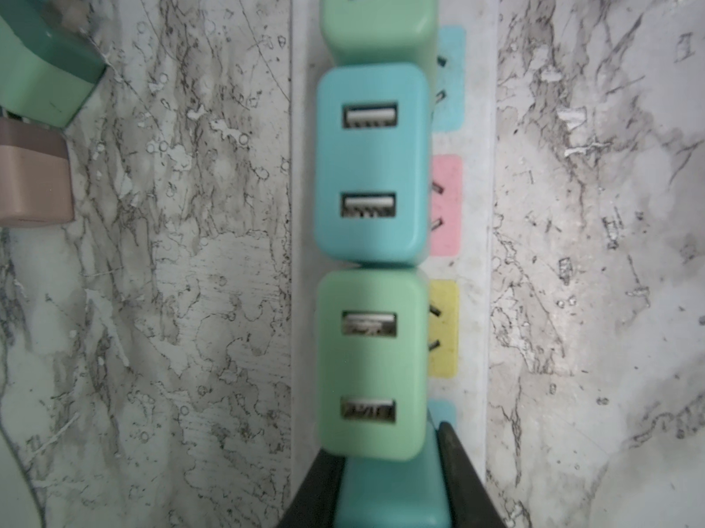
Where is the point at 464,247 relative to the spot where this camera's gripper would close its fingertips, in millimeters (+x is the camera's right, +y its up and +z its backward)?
(30, 59, -11)

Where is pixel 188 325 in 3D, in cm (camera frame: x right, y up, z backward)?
(-8.7, -3.2, -17.3)

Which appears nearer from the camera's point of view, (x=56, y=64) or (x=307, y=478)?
(x=307, y=478)

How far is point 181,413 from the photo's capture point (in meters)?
0.176

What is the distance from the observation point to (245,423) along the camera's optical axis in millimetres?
165

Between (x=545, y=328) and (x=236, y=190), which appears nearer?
(x=545, y=328)

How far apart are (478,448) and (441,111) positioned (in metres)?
0.117

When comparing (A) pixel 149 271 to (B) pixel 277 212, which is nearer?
(B) pixel 277 212

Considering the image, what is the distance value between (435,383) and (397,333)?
0.056 meters

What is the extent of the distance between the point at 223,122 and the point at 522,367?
7.31 inches

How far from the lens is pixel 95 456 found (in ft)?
0.634

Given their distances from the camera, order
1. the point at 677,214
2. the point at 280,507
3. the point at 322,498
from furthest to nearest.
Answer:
the point at 280,507, the point at 677,214, the point at 322,498

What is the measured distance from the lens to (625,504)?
0.113 meters

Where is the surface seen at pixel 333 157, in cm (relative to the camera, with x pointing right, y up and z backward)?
(-0.4, 2.2, -6.7)

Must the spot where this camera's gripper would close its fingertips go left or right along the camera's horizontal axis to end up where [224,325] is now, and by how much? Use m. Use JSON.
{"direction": "left", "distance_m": 0.078}

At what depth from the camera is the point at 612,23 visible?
112 mm

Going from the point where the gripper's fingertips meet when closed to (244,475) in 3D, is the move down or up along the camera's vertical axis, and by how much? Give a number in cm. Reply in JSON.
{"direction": "down", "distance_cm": 5.4}

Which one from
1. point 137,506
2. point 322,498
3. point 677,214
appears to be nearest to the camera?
point 322,498

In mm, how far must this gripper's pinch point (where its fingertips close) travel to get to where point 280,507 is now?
108

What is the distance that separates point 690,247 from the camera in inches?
4.12

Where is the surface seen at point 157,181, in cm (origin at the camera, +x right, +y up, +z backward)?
(-10.3, 4.2, -17.6)

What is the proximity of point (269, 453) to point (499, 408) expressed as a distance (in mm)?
120

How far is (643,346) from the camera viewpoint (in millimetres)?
110

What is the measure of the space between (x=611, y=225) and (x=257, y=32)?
0.615ft

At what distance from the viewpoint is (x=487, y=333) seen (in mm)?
102

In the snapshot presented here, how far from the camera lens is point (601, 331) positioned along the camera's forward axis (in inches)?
4.51

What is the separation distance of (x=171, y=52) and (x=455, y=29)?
15.0 cm
